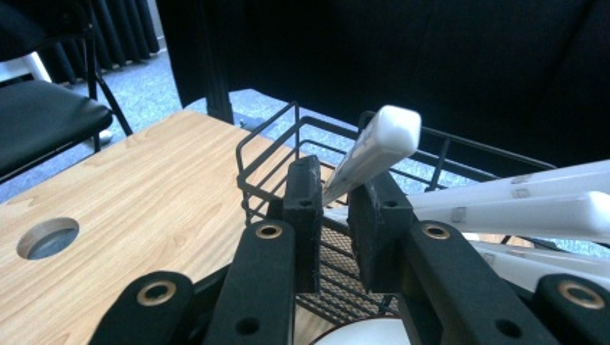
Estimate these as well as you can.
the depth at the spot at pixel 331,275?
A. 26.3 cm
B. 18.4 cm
A

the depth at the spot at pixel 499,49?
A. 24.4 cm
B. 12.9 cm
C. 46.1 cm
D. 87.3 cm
D

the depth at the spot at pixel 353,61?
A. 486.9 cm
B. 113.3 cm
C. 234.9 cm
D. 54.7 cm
B

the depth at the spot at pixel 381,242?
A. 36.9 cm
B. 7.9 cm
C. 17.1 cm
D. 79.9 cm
B

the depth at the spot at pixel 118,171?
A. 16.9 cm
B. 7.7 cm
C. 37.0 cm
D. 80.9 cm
C

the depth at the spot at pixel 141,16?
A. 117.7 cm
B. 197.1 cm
B

